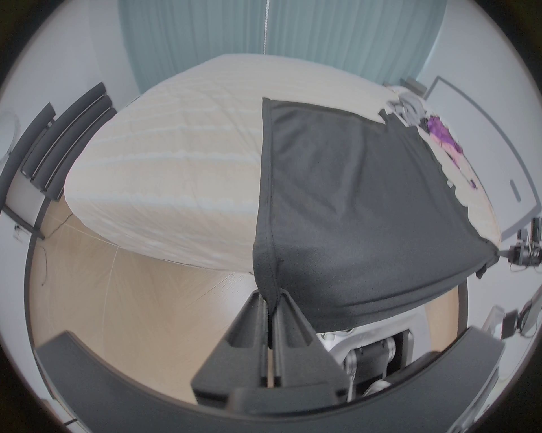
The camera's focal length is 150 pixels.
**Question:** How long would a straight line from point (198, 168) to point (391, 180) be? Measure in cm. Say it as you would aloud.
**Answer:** Thirty-three centimetres

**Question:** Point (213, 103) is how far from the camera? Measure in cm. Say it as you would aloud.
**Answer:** Twenty-eight centimetres

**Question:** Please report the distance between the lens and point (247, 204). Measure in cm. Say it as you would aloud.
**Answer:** Eighteen centimetres

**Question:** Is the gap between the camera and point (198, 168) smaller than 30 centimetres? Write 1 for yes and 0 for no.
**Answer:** 1

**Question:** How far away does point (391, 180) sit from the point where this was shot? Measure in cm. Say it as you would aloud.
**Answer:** Twenty-two centimetres

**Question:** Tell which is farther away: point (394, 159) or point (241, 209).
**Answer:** Point (394, 159)

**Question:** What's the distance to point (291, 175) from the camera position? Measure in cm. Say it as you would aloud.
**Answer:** Twenty centimetres

